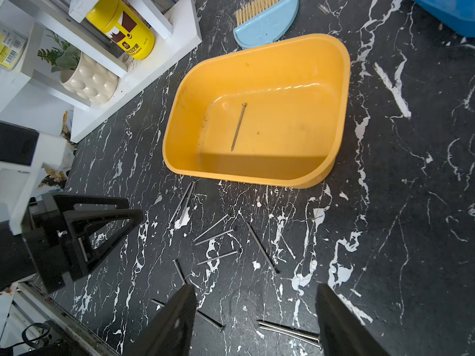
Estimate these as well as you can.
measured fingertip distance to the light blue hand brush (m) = 0.417
